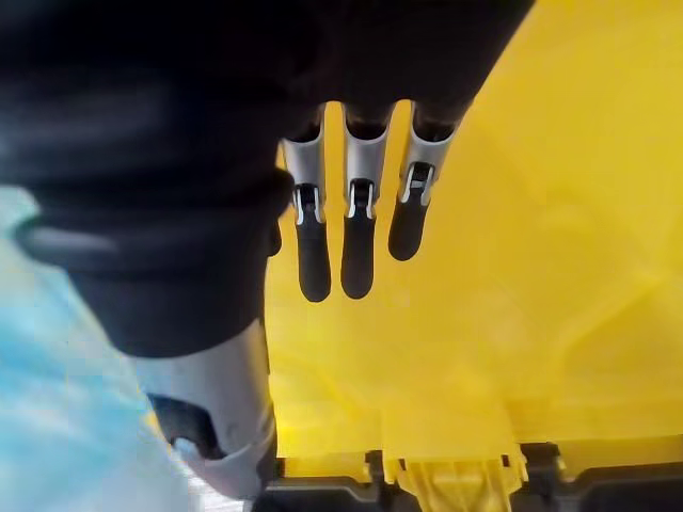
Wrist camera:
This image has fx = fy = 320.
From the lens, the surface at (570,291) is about 19.2 centimetres away.
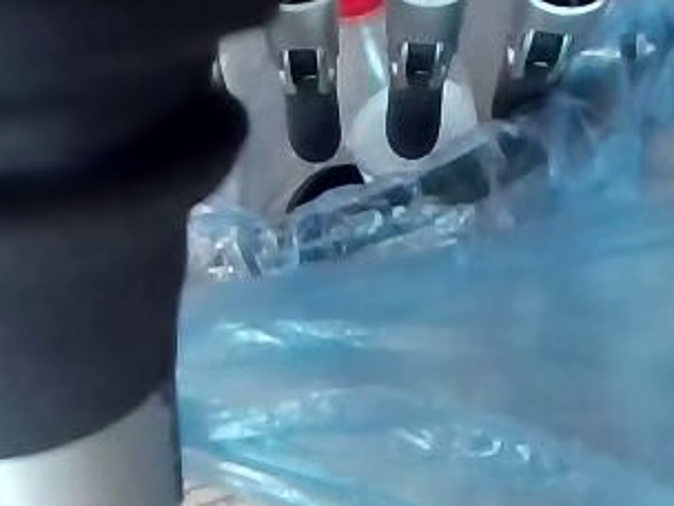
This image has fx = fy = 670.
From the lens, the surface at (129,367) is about 8.1 centimetres away.
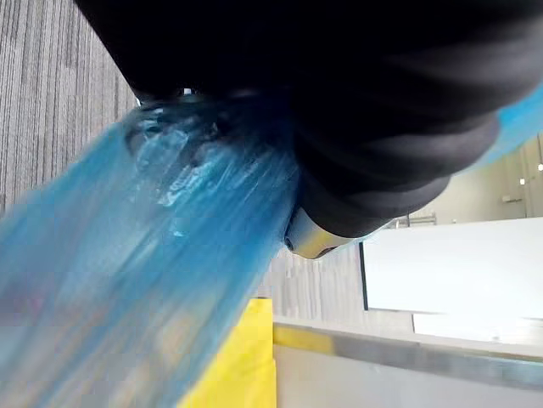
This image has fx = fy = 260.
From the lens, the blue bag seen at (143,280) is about 10.0 centimetres away.
